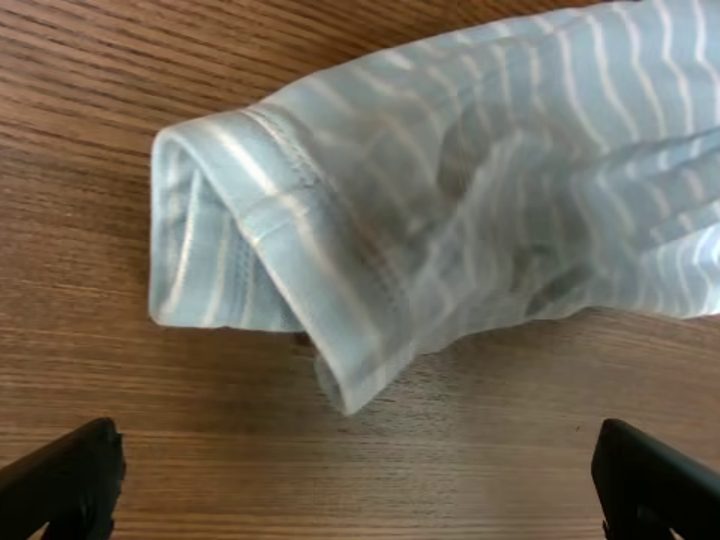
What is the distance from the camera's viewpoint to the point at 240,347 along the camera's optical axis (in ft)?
0.51

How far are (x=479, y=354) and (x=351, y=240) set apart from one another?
0.264 feet

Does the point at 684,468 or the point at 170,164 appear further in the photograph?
the point at 170,164

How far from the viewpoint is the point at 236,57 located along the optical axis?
119 millimetres

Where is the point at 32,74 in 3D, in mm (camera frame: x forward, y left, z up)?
(109, 74, 44)

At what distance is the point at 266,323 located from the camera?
0.14 metres

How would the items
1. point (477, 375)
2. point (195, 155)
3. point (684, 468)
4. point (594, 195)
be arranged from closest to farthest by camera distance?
point (684, 468)
point (195, 155)
point (594, 195)
point (477, 375)

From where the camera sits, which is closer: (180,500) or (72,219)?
(72,219)

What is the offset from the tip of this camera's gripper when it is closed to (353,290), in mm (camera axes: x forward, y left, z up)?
(43, 2, 28)

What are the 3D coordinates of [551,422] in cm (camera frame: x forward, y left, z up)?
(21.5, -8.5, -6.8)

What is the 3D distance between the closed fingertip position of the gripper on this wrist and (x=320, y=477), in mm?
106

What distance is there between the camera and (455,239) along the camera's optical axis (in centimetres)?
14.4

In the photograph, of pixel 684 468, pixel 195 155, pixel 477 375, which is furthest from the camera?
pixel 477 375

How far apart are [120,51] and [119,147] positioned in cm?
2.2

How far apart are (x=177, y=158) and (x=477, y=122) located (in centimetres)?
8.0

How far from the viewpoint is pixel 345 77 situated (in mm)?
124

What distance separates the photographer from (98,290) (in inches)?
5.28

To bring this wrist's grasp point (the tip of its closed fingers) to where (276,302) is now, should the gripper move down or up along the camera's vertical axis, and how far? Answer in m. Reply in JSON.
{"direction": "up", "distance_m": 0.025}

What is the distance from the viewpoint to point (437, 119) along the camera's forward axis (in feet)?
0.42

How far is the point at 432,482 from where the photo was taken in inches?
8.25

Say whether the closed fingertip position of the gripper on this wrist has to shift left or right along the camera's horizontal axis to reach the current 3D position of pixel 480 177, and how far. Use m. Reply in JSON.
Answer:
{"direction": "right", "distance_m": 0.035}

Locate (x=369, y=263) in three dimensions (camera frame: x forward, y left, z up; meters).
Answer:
(0.137, -0.003, 0.002)

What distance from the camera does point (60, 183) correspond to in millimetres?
120

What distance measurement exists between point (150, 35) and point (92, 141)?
0.03 m

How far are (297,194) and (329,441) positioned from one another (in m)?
0.10

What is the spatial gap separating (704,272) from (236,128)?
6.92 inches

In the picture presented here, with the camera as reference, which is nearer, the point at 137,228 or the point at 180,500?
the point at 137,228
